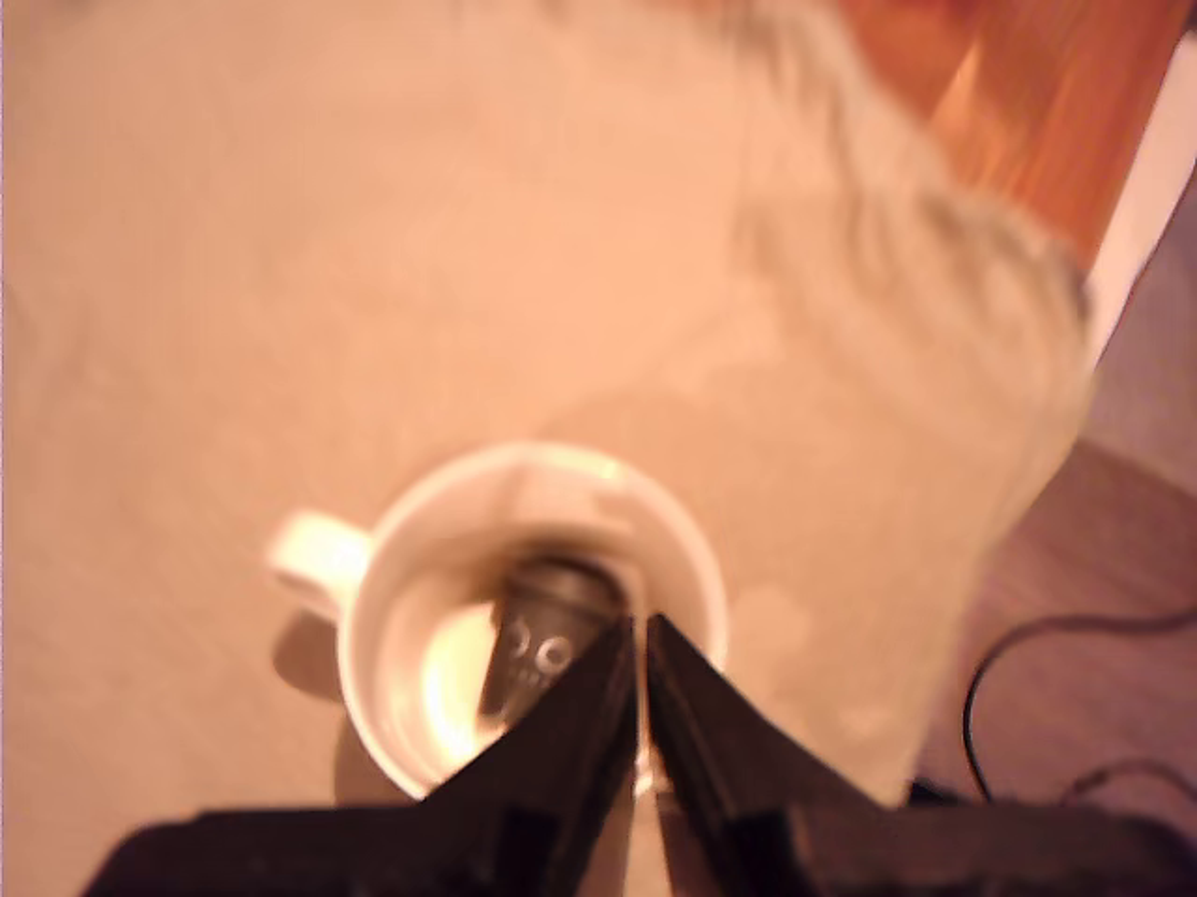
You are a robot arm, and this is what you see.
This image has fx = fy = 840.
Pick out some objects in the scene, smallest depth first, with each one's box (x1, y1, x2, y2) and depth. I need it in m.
1. white mug: [267, 443, 728, 800], 0.201 m
2. black plastic object: [479, 555, 625, 725], 0.228 m
3. beige cloth: [4, 0, 1087, 895], 0.296 m
4. black cable: [1060, 757, 1197, 804], 1.086 m
5. black cable: [961, 607, 1197, 802], 1.166 m

